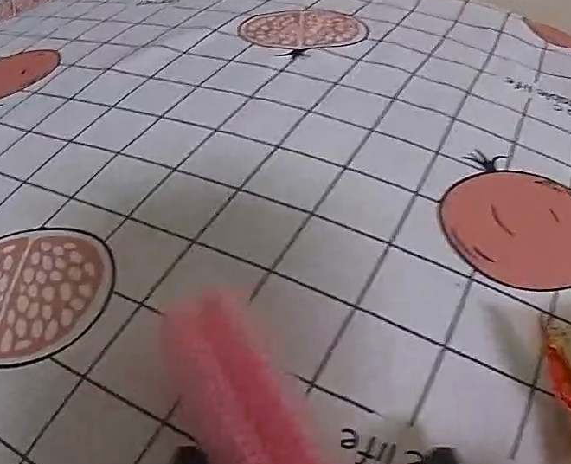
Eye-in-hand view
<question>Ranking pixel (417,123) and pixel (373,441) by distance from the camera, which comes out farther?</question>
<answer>Pixel (417,123)</answer>
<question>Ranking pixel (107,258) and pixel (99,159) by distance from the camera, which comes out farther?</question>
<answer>Pixel (99,159)</answer>
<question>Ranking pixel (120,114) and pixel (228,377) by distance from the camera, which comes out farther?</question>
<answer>Pixel (120,114)</answer>
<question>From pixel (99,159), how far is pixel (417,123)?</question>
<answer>131 mm</answer>
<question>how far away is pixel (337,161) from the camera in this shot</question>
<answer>198 mm</answer>
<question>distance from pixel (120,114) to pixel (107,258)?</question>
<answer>88 mm</answer>
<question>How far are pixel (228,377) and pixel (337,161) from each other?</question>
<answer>108 mm</answer>
